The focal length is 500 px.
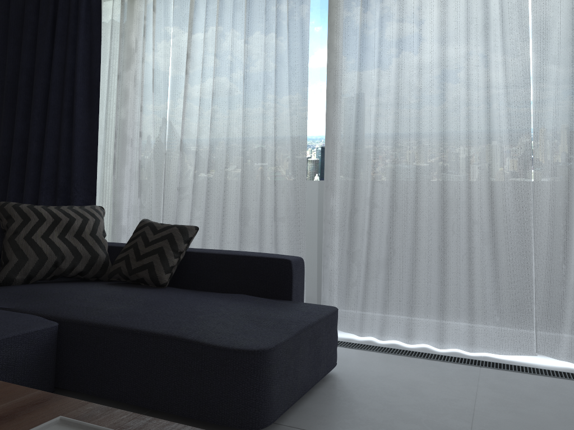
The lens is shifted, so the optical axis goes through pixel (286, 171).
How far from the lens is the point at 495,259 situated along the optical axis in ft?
8.56

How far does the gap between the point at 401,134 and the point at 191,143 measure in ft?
4.95

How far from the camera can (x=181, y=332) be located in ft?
5.72

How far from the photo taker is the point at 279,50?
10.8 ft

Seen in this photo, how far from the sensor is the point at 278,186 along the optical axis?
3.20 metres

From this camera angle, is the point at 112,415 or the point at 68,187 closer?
the point at 112,415

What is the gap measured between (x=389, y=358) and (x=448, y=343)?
39cm

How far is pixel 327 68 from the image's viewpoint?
3.26 m

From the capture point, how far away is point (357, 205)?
2.94 metres

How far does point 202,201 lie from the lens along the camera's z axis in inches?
138

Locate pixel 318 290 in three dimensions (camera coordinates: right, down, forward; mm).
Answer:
(200, 769, 3185)

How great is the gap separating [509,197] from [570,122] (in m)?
0.48

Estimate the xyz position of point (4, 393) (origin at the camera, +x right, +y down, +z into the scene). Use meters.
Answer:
(-0.59, 0.47, 1.04)

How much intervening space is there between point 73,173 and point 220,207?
129cm

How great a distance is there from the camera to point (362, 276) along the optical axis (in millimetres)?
2922

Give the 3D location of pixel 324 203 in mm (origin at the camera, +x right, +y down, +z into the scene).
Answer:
(240, 211, 3189)

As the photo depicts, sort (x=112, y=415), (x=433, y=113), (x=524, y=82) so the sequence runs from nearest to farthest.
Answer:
(x=112, y=415) → (x=524, y=82) → (x=433, y=113)

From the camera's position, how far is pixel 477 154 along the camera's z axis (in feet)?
9.01

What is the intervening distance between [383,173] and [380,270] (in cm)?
57

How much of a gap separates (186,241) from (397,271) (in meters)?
1.20

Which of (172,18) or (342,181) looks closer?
(342,181)

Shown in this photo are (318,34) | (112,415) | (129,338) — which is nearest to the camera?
(112,415)

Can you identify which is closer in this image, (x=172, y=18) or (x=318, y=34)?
(x=318, y=34)
